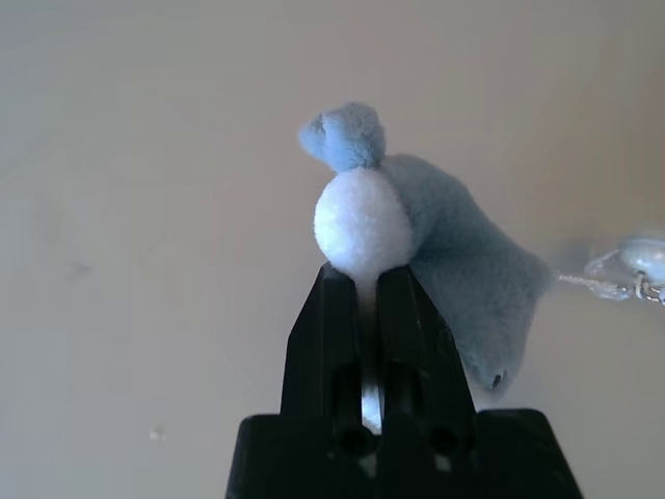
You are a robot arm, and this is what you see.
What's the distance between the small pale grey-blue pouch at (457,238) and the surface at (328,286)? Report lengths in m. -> 0.047 metres
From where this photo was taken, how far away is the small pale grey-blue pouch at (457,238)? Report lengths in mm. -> 125 millimetres
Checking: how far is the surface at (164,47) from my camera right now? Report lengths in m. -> 0.309 metres
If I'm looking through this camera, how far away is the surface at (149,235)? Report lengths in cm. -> 25.1 centimetres
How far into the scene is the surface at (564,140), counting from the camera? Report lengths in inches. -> 7.7 inches
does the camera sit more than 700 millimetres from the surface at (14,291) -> no
